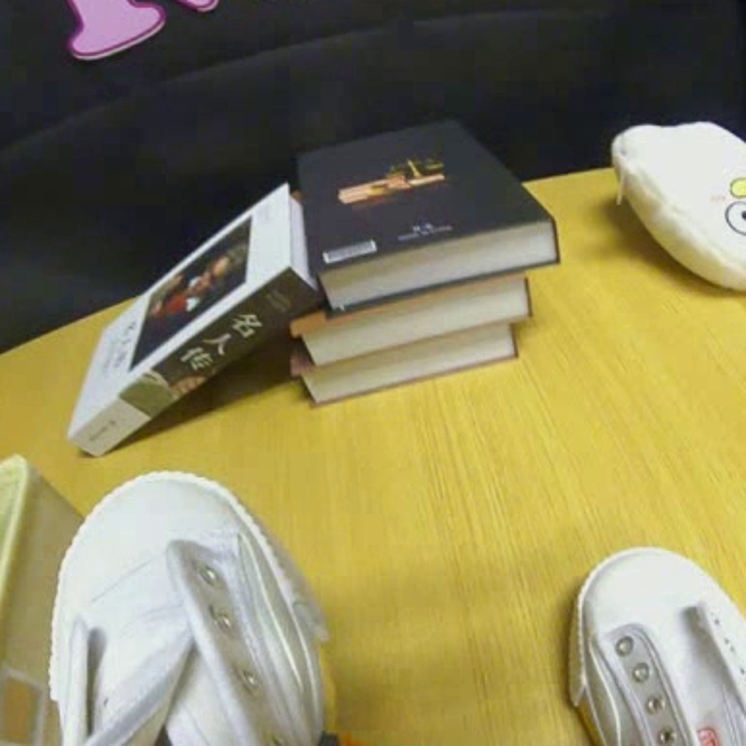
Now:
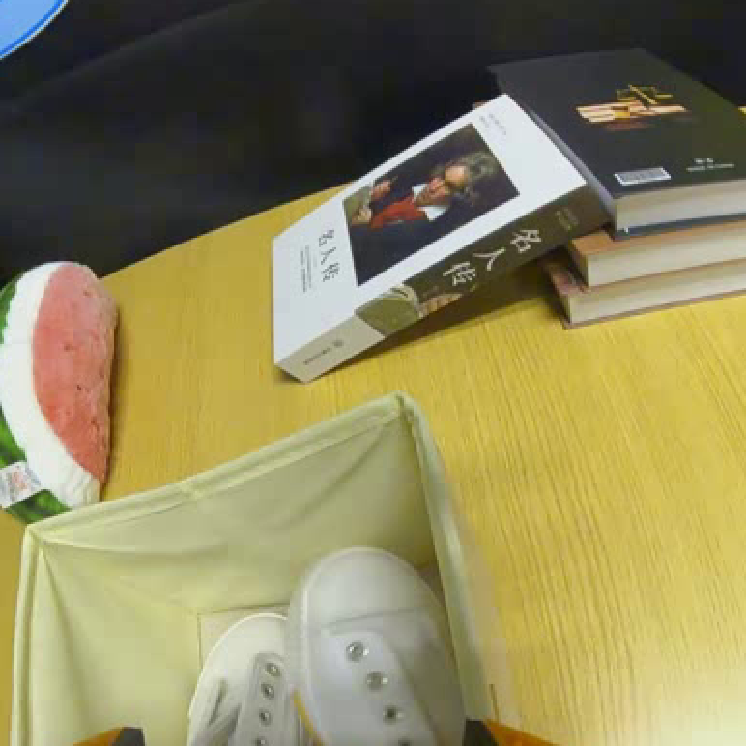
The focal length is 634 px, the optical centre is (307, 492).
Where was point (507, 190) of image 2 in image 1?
[240, 279]
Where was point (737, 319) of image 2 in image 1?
[480, 389]
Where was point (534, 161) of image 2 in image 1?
[271, 248]
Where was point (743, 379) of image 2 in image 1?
[468, 448]
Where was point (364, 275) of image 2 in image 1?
[135, 362]
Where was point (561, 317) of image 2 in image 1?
[307, 397]
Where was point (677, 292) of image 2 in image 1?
[421, 365]
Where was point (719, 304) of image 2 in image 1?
[469, 374]
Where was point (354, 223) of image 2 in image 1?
[148, 314]
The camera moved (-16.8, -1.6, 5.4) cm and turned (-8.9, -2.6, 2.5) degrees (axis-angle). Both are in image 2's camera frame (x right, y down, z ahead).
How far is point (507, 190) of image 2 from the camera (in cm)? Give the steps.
In image 1: (240, 279)
Lens distortion: too large to triangulate
Estimated depth ≈ 35.7 cm
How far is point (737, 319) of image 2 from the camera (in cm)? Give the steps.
In image 1: (480, 389)
Lens distortion: too large to triangulate
Estimated depth ≈ 36.6 cm
